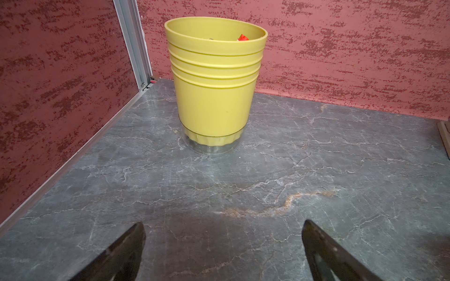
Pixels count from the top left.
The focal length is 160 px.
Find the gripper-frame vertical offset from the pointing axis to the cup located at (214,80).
7 cm up in the tool frame.
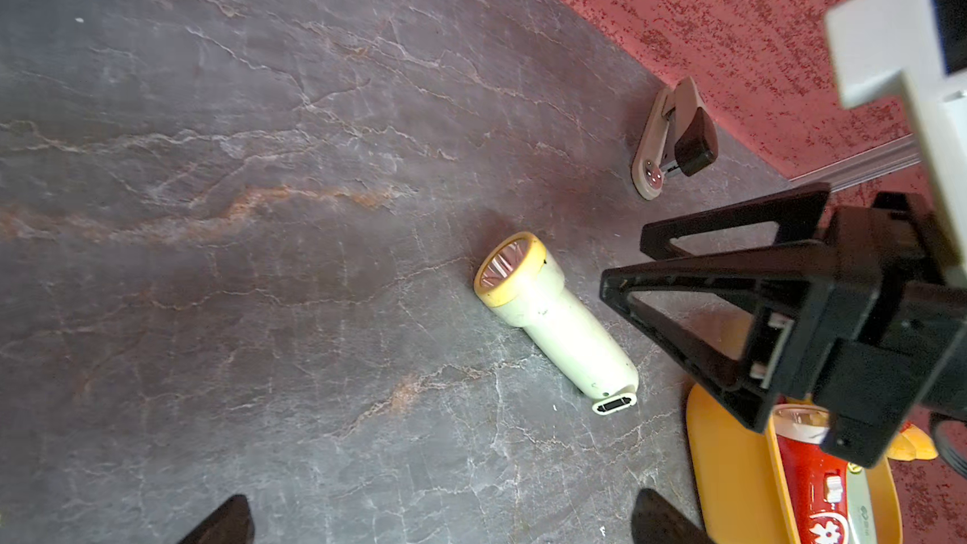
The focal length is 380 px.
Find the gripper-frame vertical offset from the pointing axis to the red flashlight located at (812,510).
16 cm down in the tool frame.
